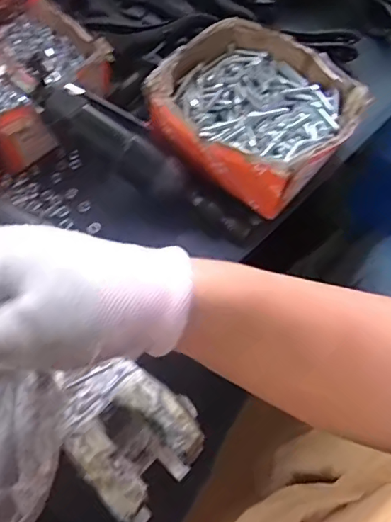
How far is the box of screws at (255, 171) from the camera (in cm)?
46.6
